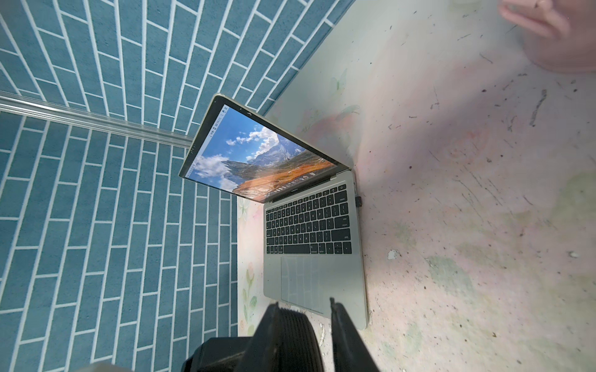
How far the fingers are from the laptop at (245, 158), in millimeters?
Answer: 271 millimeters
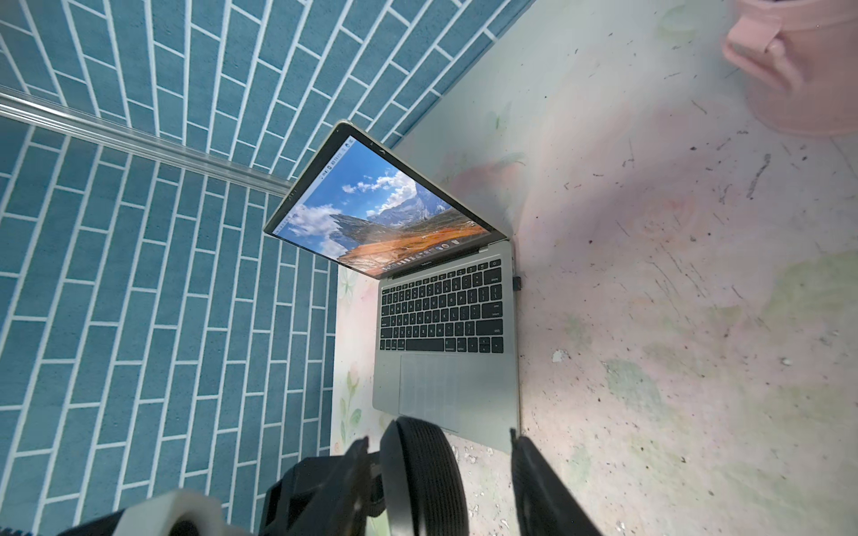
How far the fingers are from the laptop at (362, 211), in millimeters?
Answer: 285 millimeters
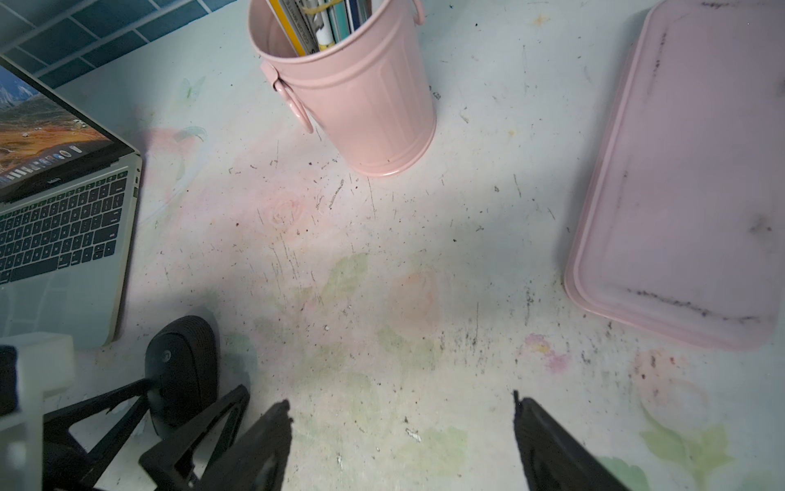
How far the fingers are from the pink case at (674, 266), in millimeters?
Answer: 166 millimeters
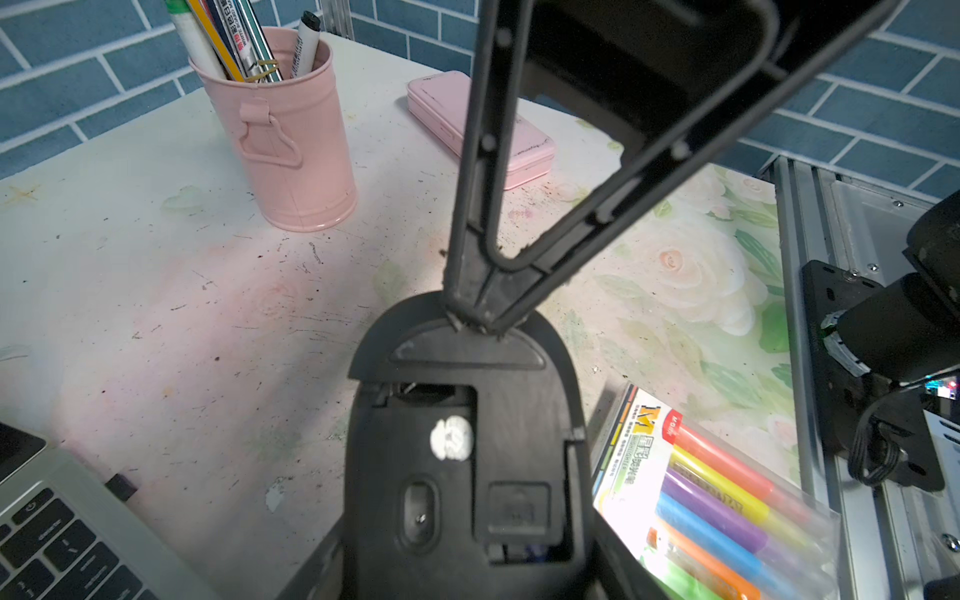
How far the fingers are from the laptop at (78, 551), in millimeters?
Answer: 222 millimeters
